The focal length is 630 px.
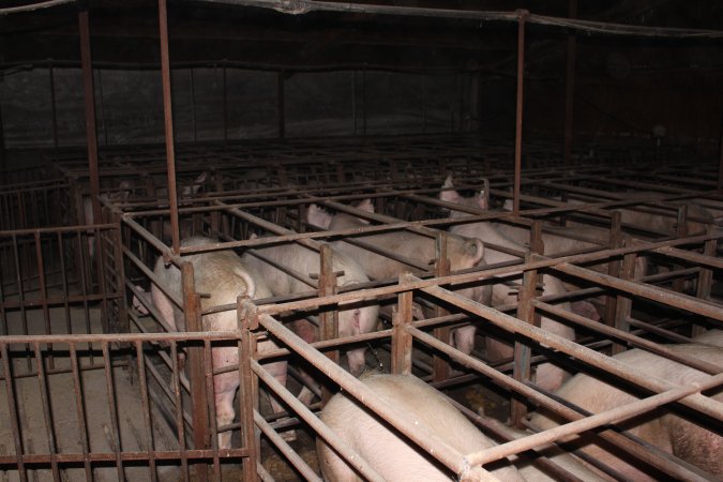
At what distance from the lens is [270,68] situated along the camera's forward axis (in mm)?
11078

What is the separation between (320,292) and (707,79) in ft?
32.8

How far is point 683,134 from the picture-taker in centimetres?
1149

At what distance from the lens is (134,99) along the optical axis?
11.7 meters

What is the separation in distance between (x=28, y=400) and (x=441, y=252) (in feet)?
10.9

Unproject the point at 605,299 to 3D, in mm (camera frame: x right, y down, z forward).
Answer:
(1910, 457, 4953)

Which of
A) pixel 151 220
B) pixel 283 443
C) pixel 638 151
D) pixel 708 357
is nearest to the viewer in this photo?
pixel 283 443

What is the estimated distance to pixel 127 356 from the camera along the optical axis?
5289mm

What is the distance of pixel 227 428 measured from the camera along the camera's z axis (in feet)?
12.9

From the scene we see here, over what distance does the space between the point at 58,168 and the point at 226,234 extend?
311cm

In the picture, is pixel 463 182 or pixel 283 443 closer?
pixel 283 443

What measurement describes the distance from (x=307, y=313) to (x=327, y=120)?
9.84 m

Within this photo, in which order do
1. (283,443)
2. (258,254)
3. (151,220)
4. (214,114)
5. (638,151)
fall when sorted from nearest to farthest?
(283,443) → (258,254) → (151,220) → (638,151) → (214,114)

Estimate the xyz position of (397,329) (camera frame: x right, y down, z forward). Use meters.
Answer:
(0.17, 0.41, 2.97)

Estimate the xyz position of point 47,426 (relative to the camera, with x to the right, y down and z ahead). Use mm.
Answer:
(-1385, 820, 2795)

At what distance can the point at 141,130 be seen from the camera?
11930 mm

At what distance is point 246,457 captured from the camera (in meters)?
2.69

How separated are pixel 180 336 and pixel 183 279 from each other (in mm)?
877

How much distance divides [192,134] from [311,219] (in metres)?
7.02

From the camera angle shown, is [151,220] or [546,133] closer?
[151,220]

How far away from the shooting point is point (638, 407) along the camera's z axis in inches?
66.7

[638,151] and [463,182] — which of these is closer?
[463,182]

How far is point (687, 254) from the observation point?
314 centimetres
